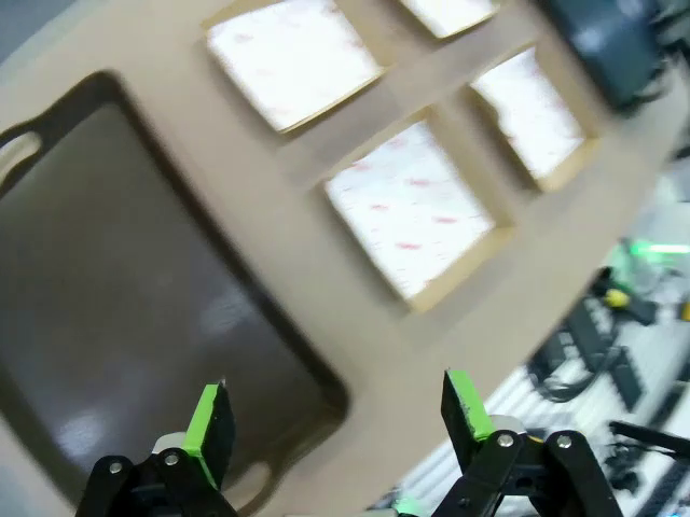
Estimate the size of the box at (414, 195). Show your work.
Actual size ≈ 15.7 cm
Edge pixels: (373, 137), (470, 274)
Size in the image = sqrt((470 - 373)^2 + (274 - 137)^2) = 168 px
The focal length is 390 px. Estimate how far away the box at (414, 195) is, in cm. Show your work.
Distance = focal length * actual size / size in the image = 390 * 15.7 / 168 = 36.4 cm
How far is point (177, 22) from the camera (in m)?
0.320
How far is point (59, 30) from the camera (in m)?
0.294
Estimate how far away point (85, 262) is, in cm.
29.3
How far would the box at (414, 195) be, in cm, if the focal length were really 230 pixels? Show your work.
Distance = focal length * actual size / size in the image = 230 * 15.7 / 168 = 21.5 cm
